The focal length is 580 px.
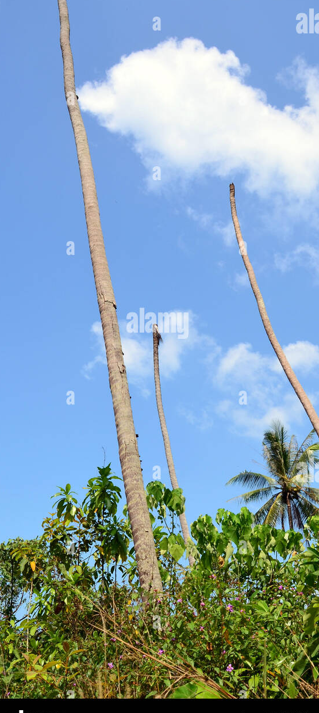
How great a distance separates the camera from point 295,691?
11.5 ft

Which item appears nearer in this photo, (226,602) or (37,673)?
(37,673)

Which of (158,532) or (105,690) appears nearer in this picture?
(105,690)

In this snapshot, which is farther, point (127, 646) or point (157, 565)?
point (157, 565)

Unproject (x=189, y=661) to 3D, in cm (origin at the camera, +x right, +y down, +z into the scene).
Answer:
(21, 210, 400)

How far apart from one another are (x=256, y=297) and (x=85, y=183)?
8609 mm

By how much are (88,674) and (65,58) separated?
984 centimetres

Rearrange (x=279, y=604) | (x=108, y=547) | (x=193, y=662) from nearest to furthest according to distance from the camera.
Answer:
(x=193, y=662) → (x=279, y=604) → (x=108, y=547)

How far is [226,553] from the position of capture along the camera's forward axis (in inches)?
260

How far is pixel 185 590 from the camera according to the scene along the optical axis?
202 inches

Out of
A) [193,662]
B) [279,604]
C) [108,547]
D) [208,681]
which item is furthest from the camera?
[108,547]

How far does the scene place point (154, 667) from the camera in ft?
12.9

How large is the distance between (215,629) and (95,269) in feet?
16.6

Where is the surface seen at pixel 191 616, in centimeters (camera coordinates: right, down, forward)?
(27, 215, 479)

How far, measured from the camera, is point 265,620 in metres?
4.38

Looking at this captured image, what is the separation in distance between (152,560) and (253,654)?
6.24ft

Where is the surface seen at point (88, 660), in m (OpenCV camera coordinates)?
(-0.61, 2.61, 4.97)

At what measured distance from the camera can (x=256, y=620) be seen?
14.8 ft

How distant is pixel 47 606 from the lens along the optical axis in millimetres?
6662

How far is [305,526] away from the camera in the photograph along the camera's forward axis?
751cm

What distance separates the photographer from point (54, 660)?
4.44m
